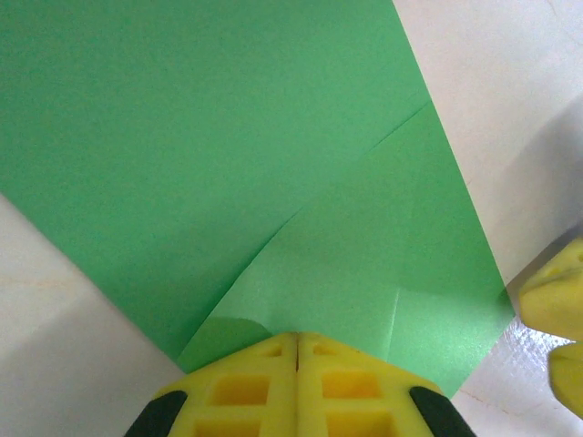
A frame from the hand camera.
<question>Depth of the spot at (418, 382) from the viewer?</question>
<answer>6.6 centimeters</answer>
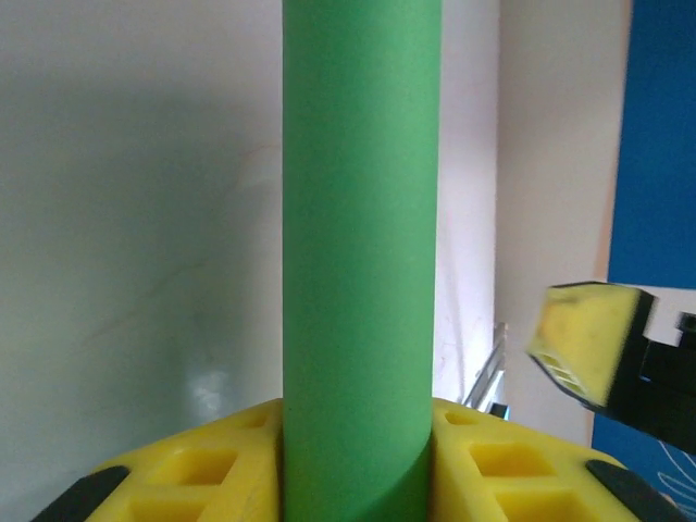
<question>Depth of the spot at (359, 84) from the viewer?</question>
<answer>6.0 centimeters</answer>
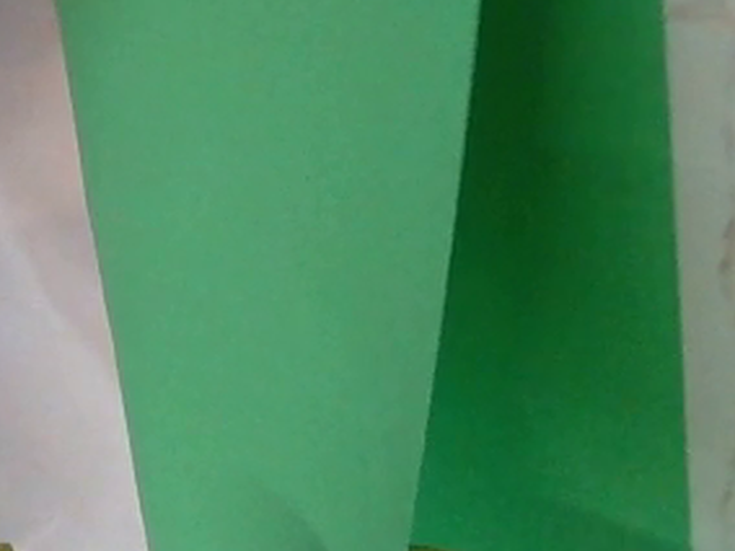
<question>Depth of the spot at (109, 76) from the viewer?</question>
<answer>14.8 centimeters</answer>
